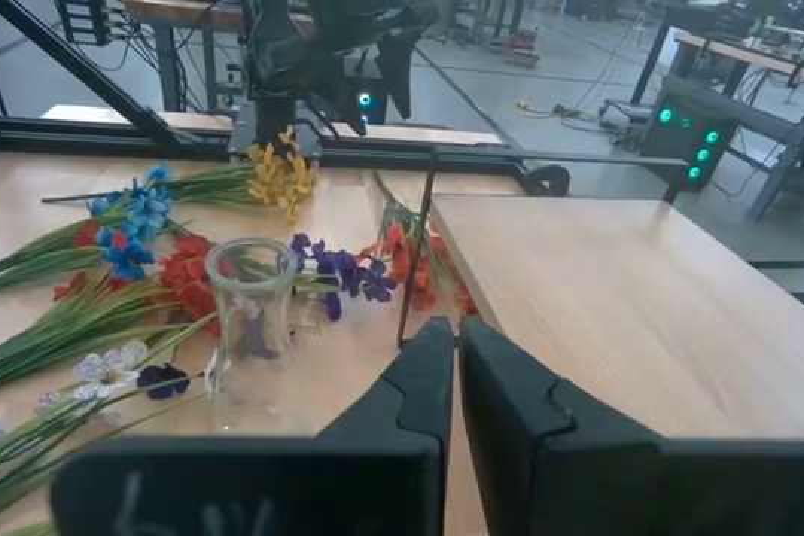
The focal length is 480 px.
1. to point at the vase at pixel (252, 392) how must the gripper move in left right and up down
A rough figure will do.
Shift it 12 cm left and 16 cm down.
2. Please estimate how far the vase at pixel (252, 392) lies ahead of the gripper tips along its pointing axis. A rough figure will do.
Estimated 20 cm.
